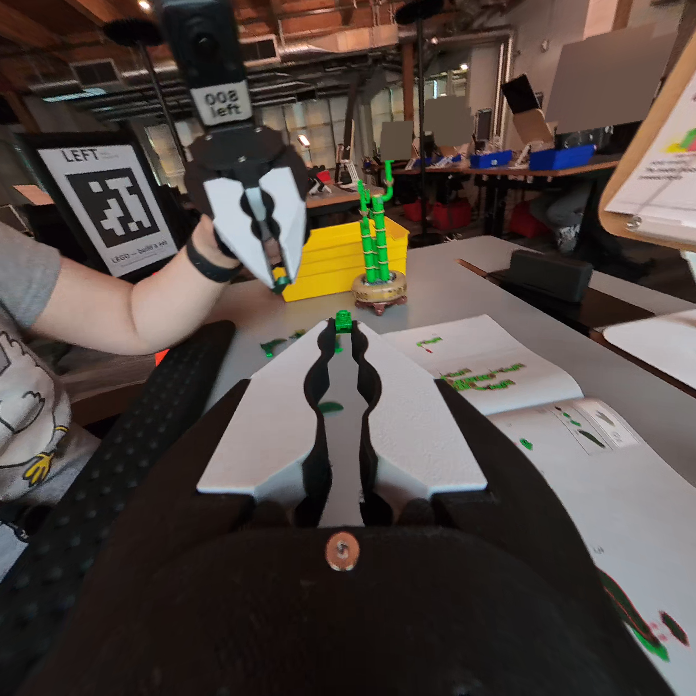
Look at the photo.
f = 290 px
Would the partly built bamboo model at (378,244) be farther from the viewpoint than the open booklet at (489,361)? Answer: Yes.
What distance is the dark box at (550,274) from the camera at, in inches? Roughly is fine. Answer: Around 18 in.
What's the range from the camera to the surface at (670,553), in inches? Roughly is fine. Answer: Around 7 in.
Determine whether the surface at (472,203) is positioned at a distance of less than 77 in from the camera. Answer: No.
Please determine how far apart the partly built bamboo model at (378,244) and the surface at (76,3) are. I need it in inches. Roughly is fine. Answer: Around 247 in.
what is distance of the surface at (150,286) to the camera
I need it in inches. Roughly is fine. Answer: Around 15 in.
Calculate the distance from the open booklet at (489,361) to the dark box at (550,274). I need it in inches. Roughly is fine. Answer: Around 9 in.
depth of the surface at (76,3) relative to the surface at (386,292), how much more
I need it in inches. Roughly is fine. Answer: Around 125 in.
